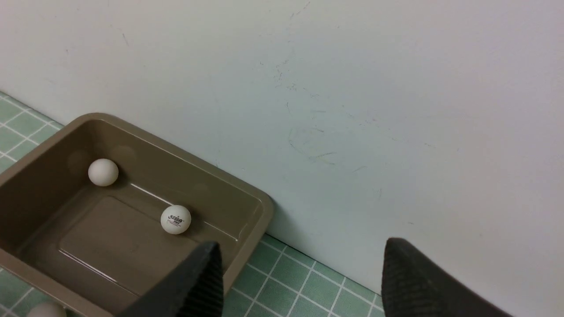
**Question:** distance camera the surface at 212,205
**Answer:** It's roughly 0.558 m from the lens.

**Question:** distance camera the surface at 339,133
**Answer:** It's roughly 0.402 m from the lens.

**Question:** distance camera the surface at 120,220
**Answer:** It's roughly 0.556 m from the lens.

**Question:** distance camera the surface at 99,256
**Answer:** It's roughly 0.518 m from the lens.

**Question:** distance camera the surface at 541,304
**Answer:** It's roughly 0.434 m from the lens.

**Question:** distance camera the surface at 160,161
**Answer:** It's roughly 0.550 m from the lens.

